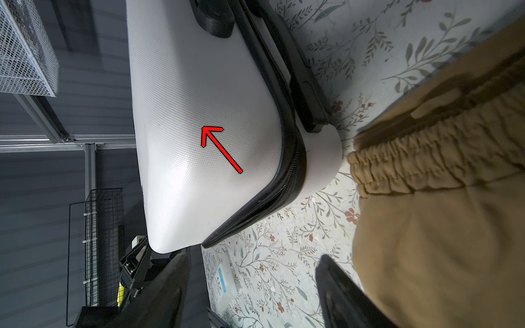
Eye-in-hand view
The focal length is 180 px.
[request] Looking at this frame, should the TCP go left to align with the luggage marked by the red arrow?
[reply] Yep
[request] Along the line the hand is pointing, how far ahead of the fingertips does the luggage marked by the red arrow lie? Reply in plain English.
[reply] I'd say 1.8 inches.
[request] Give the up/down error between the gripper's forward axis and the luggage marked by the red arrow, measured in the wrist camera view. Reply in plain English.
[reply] Shift 2.1 inches up to line up.
